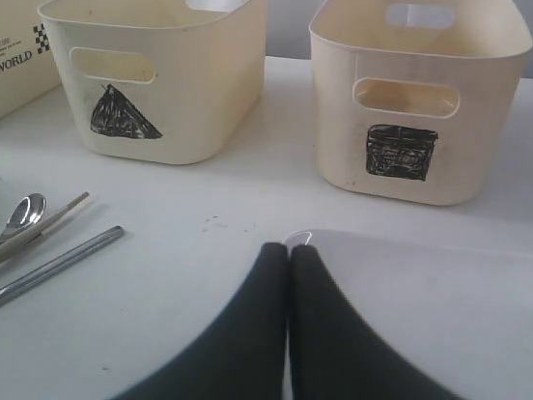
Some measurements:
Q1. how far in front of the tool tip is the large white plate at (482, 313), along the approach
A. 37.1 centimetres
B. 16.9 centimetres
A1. B. 16.9 centimetres

